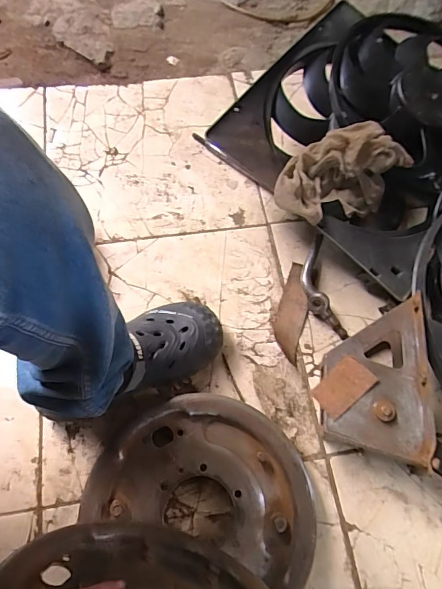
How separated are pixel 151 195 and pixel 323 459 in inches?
20.81

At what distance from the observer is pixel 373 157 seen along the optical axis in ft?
1.936

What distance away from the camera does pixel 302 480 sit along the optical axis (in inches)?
20.31

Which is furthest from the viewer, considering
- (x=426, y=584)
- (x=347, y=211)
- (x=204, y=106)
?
(x=204, y=106)

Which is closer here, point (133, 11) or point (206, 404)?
point (206, 404)

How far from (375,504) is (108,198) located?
65.4cm

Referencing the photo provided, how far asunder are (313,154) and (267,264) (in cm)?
19.3

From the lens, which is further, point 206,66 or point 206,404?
point 206,66

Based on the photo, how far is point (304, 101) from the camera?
806 mm

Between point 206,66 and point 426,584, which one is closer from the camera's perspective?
point 426,584

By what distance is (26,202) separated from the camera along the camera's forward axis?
23.3 centimetres

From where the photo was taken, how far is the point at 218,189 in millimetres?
725

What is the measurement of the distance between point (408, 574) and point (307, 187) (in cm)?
55.6

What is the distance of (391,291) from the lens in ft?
2.010

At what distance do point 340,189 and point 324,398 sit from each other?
13.55 inches

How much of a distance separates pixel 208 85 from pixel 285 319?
513mm

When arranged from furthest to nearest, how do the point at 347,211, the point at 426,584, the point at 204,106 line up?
the point at 204,106
the point at 347,211
the point at 426,584

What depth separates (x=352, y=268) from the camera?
0.649 m

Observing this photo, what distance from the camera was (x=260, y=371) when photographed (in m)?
0.610

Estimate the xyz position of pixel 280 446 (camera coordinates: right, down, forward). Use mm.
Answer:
(82, 208, 532)

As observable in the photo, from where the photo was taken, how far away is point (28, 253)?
25.4 centimetres

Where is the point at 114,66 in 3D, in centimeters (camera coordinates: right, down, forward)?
(-21.9, -46.8, 79.6)

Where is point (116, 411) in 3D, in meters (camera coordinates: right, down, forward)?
(-0.155, 0.173, 0.575)
